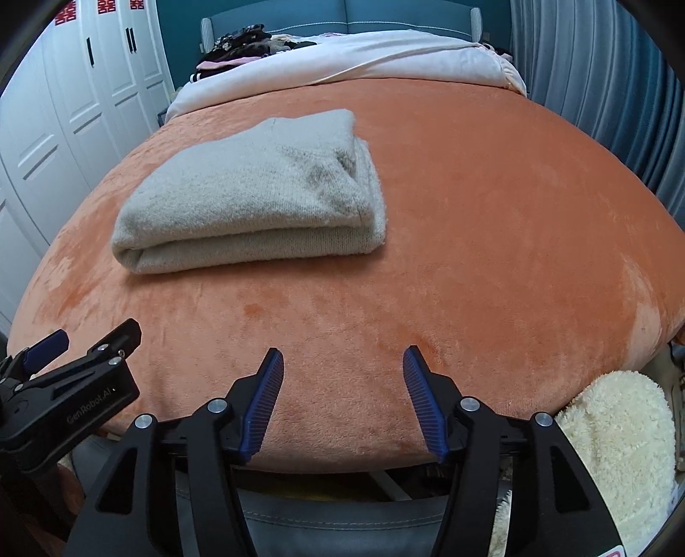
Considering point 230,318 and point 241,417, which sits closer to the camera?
point 241,417

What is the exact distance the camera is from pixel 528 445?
5.4cm

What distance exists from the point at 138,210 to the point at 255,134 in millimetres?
159

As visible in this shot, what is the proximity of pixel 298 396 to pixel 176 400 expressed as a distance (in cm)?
8.8

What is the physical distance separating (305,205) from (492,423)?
161mm

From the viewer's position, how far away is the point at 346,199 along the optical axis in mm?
170

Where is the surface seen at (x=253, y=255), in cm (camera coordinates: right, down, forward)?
(-7.0, -2.6, 19.6)

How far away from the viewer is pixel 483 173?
286 mm

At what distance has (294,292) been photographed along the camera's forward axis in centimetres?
18.9

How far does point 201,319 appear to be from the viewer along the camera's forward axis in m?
0.18

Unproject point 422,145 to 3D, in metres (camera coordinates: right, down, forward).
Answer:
(0.115, -0.208, 0.336)

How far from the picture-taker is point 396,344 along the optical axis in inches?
6.36

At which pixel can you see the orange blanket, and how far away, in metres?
(492, 223), 0.226 metres

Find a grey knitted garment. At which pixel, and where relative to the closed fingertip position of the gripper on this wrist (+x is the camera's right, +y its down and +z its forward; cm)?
(253,202), offset (-6.4, -9.7, 4.1)

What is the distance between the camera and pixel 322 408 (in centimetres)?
14.1

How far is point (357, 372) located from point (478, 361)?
7.8 cm

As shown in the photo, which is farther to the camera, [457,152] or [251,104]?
[251,104]

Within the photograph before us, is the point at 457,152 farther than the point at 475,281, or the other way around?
the point at 457,152

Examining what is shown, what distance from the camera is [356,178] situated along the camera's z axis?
187 millimetres
